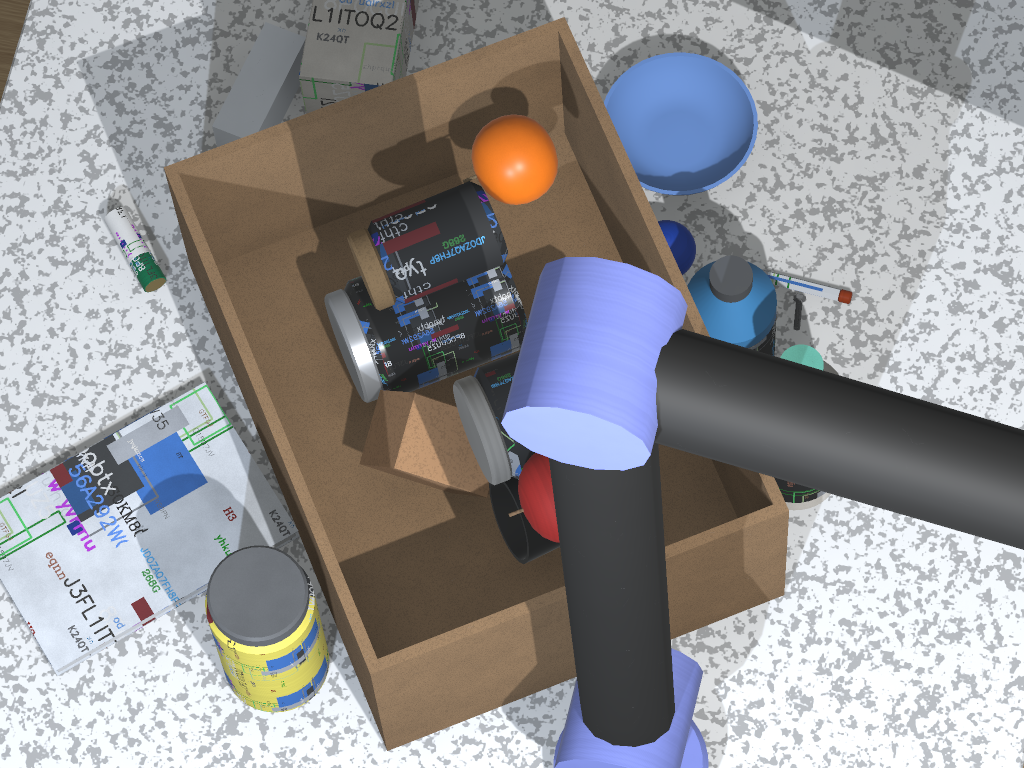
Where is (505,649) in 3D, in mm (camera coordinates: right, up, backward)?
(-4, -179, -2918)

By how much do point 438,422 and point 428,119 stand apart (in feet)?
0.738

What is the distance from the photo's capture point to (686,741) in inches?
113.01

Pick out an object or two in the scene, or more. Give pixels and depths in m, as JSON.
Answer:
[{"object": "block", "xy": [262, 86], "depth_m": 3.165}, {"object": "jar", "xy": [267, 628], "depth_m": 2.889}]

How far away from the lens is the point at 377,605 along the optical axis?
305.2 centimetres

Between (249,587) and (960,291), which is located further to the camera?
(960,291)

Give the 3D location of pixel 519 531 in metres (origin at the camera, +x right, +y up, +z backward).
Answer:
(0.005, -0.103, -3.037)

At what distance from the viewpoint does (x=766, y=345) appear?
3045mm

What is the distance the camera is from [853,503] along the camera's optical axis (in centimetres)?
307.0

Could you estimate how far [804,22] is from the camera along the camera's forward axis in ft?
10.547

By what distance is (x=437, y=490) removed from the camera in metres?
3.083

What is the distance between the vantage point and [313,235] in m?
3.162

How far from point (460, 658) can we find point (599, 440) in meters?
0.635

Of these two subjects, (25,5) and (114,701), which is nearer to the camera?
(114,701)

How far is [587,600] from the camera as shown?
2.580m

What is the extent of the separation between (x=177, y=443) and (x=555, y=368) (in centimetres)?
86.7

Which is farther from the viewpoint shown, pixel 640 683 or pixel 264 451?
pixel 264 451

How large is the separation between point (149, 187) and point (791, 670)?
1.962 feet
